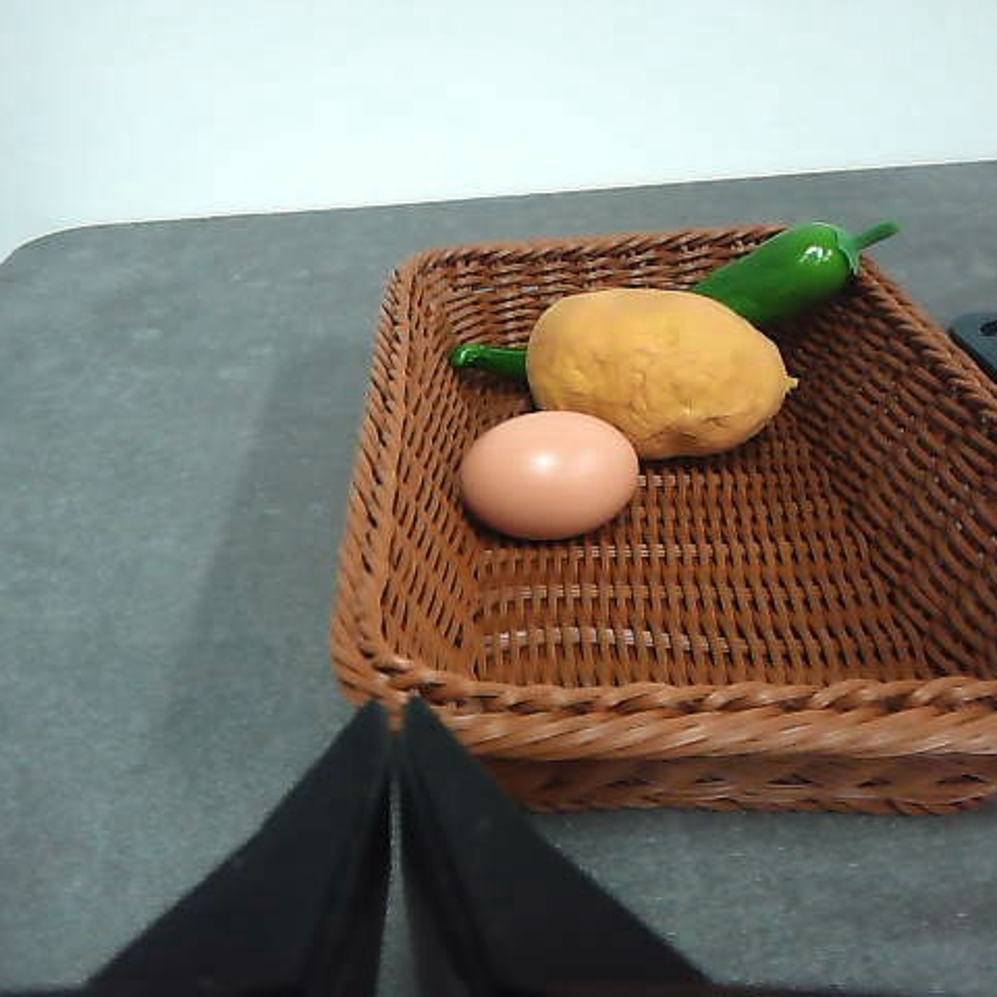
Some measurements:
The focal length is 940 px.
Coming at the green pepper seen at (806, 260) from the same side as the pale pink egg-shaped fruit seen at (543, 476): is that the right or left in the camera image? left
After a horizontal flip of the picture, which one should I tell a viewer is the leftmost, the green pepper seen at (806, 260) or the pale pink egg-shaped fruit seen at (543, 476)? the green pepper
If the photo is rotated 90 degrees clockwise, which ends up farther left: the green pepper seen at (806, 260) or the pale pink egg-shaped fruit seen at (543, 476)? the pale pink egg-shaped fruit
